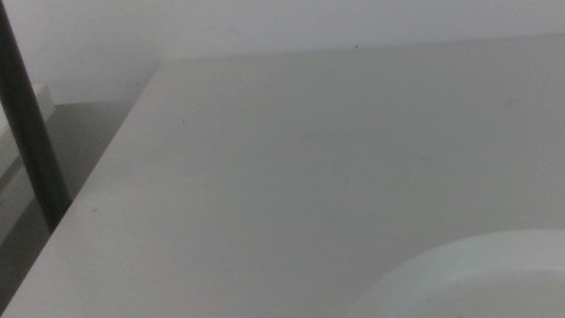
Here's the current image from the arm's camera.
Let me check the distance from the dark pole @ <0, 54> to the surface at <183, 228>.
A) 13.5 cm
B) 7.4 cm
A)

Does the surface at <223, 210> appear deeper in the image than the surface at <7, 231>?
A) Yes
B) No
B)

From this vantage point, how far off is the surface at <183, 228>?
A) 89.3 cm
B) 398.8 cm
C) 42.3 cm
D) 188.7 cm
C)

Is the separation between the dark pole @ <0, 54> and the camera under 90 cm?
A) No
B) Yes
B)

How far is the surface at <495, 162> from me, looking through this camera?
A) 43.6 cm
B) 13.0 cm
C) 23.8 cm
A)

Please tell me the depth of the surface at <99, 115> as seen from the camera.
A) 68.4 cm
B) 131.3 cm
A)

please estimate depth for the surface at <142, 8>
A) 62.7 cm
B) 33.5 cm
A)

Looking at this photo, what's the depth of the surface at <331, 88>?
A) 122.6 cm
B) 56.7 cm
B)

